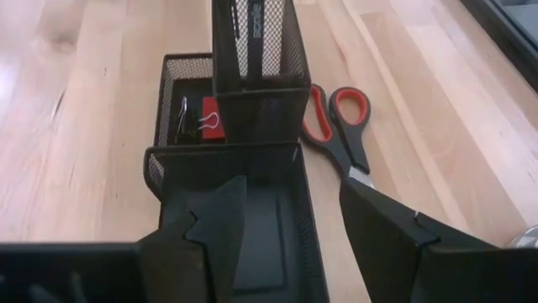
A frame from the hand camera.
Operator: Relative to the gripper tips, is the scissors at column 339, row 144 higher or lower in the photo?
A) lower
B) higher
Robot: B
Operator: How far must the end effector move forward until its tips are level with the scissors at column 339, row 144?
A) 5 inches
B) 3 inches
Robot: A
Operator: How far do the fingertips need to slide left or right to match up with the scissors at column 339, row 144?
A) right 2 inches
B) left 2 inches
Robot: A
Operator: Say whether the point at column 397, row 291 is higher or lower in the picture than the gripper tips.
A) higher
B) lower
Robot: B
